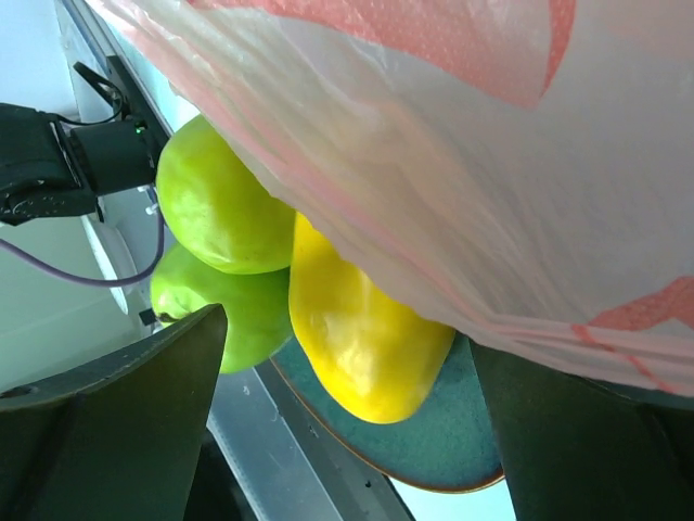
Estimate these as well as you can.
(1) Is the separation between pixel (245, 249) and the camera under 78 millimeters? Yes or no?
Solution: no
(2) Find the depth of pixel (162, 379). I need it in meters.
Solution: 0.101 meters
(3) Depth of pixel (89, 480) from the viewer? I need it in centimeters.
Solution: 7.4 centimeters
